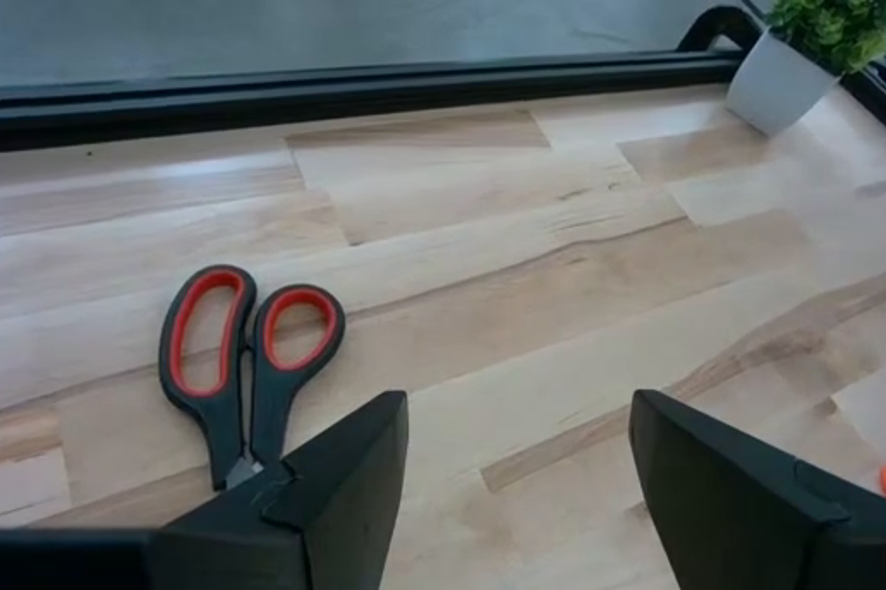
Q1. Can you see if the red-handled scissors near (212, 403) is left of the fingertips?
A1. yes

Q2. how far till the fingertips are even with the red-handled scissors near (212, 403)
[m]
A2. The red-handled scissors near (212, 403) is 0.099 m ahead.

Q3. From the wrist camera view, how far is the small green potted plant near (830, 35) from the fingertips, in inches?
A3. roughly 17.3 in

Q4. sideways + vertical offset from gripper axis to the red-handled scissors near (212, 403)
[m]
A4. The gripper should go 0.115 m left and 0.054 m down.

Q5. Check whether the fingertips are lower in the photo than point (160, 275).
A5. Yes.

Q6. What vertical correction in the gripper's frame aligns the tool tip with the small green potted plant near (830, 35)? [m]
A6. Go 0.109 m up.

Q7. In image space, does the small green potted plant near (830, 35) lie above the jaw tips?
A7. Yes.

